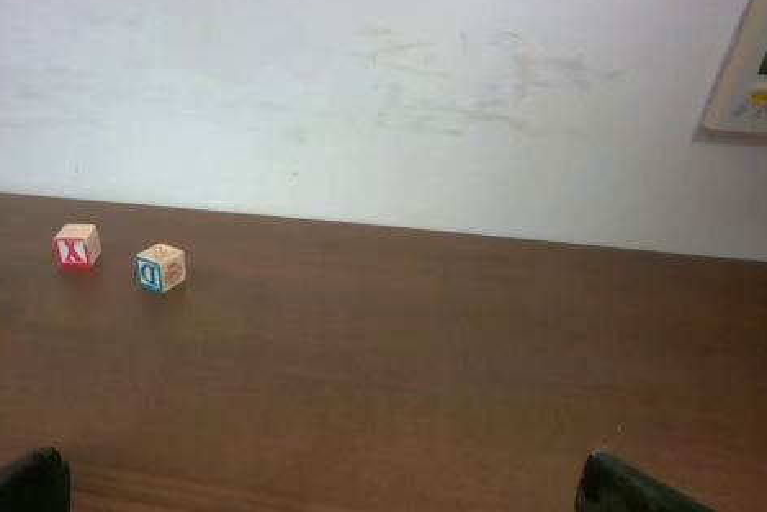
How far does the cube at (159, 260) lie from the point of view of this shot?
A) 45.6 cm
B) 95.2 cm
A
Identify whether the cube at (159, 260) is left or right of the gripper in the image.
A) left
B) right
A
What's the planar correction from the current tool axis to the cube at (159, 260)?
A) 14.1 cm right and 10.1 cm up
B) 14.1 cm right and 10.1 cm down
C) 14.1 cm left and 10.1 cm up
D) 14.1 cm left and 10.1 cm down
D
